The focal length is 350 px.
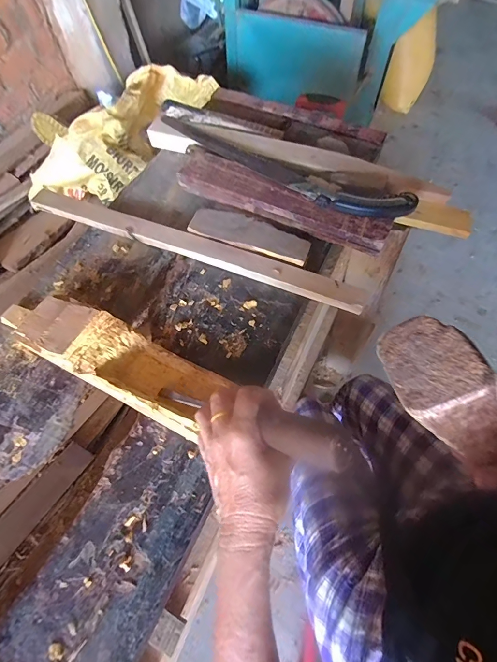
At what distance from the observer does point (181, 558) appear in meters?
0.384

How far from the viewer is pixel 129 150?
3.914ft

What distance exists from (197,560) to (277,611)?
646 mm

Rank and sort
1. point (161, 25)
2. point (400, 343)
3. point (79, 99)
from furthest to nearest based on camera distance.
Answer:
point (161, 25) → point (79, 99) → point (400, 343)

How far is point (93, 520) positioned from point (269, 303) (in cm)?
35.5

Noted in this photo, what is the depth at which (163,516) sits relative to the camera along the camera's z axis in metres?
0.402

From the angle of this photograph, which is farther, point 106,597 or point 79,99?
point 79,99

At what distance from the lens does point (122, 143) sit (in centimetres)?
117.6

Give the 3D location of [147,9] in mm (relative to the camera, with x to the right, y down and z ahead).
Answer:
(-510, -1621, 1784)

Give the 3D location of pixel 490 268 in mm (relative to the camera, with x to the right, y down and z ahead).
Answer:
(981, -252, 1436)

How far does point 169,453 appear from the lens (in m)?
0.434

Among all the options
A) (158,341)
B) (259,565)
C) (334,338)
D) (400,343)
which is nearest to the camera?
(400,343)

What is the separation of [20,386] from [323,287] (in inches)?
17.49

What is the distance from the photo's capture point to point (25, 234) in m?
1.203

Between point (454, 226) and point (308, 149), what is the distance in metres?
0.286

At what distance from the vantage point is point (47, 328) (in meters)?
0.467

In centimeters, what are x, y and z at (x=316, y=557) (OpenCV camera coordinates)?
(8.6, 28.6, 44.8)

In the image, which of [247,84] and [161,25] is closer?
[247,84]

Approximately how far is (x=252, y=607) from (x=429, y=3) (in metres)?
1.899

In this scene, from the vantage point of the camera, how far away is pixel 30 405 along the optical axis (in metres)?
0.465

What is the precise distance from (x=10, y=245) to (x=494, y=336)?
170.9 centimetres

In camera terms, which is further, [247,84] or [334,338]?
[247,84]

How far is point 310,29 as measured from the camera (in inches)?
55.32
